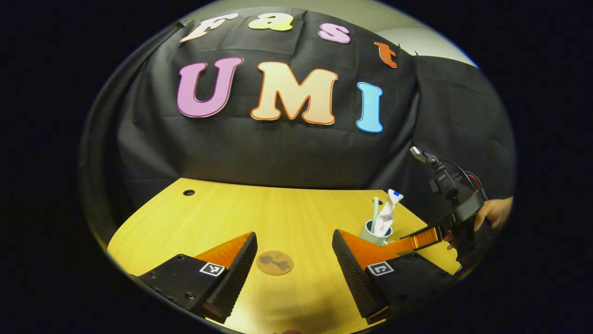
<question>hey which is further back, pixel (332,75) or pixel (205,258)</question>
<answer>Pixel (332,75).</answer>
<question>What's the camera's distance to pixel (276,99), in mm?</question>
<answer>Looks like 516 mm.</answer>
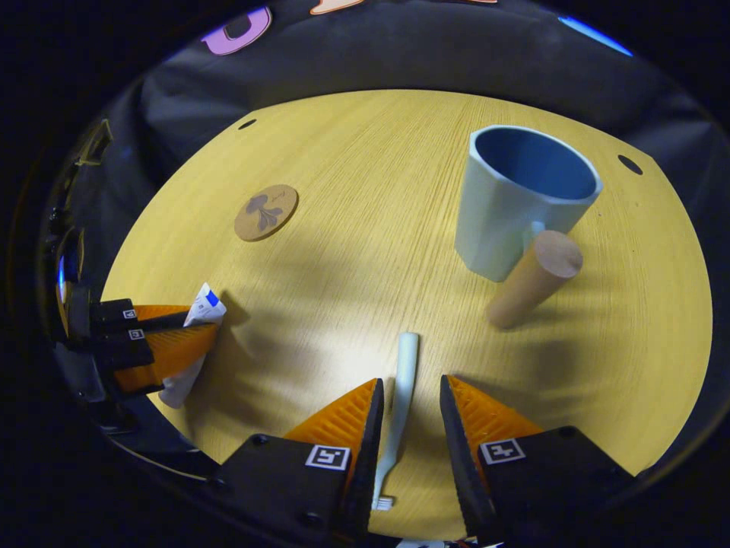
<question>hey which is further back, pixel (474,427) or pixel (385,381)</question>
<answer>Pixel (385,381).</answer>
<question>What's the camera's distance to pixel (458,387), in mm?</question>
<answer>Looks like 116 mm.</answer>
